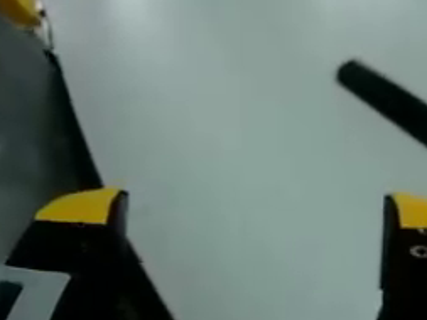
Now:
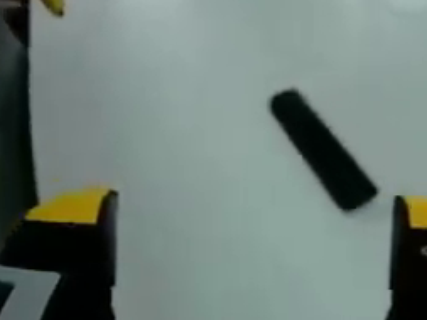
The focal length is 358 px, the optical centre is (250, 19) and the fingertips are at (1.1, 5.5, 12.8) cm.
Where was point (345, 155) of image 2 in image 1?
[426, 108]
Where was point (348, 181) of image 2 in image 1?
out of view
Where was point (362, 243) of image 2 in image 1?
out of view
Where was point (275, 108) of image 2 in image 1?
[343, 79]
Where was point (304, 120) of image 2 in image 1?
[375, 84]
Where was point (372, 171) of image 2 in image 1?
out of view
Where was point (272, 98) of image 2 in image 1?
[337, 71]
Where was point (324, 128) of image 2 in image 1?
[397, 88]
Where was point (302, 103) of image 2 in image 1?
[368, 70]
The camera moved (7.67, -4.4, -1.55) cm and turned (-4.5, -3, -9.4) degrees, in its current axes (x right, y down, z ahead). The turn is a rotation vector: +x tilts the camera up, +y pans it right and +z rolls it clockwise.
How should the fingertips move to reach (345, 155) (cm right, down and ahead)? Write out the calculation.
Same point in image 1: (426, 108)
Lens distortion: too large to triangulate
Depth by eye ≈ 31.9 cm
Right of the camera ≈ 9.1 cm
Down from the camera ≈ 13.1 cm
From the fingertips = (right, down, depth) - fingertips = (9.1, 13.1, 31.9) - (1.1, 5.5, 12.8) = (8.0, 7.6, 19.1) cm
Between the fingers? no
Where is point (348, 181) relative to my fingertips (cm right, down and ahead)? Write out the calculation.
Same point in image 1: out of view, so can't triangulate
Depth by eye ≈ 29.5 cm
Right of the camera ≈ 9.0 cm
Down from the camera ≈ 14.8 cm
From the fingertips = (right, down, depth) - fingertips = (9.0, 14.8, 29.5) - (1.1, 5.5, 12.8) = (7.9, 9.3, 16.7) cm
Between the fingers? no
